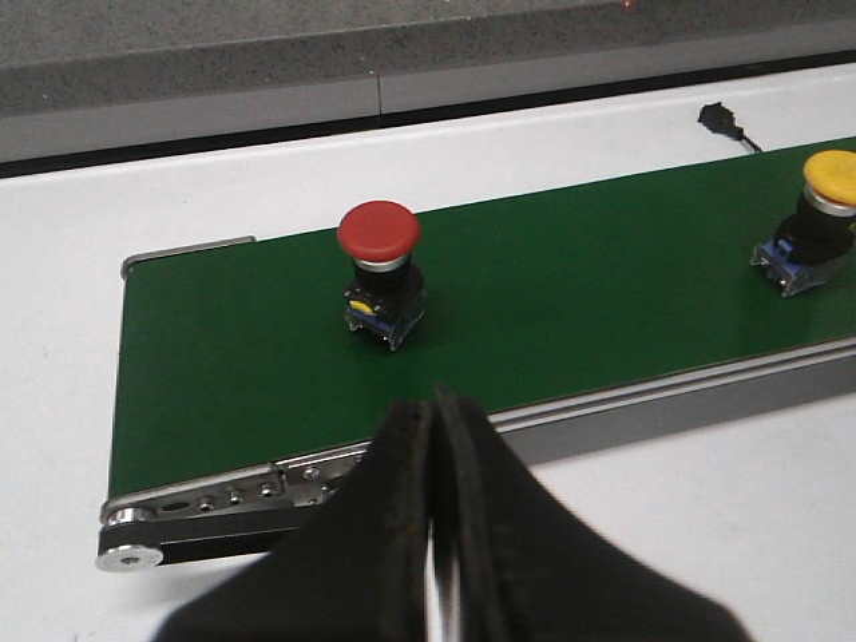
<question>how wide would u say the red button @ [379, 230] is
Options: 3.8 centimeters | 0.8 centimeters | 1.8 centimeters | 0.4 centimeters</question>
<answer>3.8 centimeters</answer>
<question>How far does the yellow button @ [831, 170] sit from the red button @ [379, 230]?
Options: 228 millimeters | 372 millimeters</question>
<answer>228 millimeters</answer>
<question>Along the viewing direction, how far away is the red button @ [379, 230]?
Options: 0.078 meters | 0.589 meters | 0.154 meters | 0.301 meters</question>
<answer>0.301 meters</answer>
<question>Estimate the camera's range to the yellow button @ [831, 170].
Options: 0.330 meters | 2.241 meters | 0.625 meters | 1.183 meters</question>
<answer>0.330 meters</answer>
